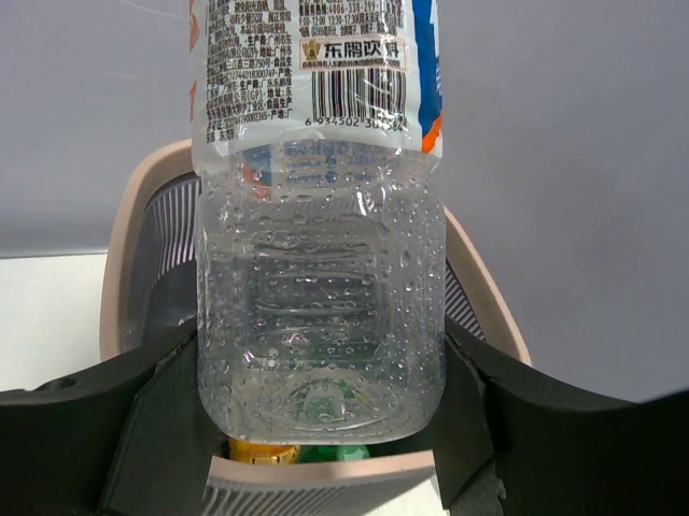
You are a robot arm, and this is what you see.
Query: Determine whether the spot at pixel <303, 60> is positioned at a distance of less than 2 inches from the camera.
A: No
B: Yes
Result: A: No
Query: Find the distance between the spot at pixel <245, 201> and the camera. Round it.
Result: 4 inches
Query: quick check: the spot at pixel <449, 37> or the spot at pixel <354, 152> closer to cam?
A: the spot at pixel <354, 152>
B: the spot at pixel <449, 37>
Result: A: the spot at pixel <354, 152>
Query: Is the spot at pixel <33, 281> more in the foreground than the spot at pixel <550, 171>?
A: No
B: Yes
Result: A: No
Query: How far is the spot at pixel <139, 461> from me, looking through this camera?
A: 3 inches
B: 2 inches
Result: A: 3 inches
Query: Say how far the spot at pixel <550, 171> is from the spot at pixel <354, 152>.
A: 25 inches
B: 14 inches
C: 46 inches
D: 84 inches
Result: B: 14 inches
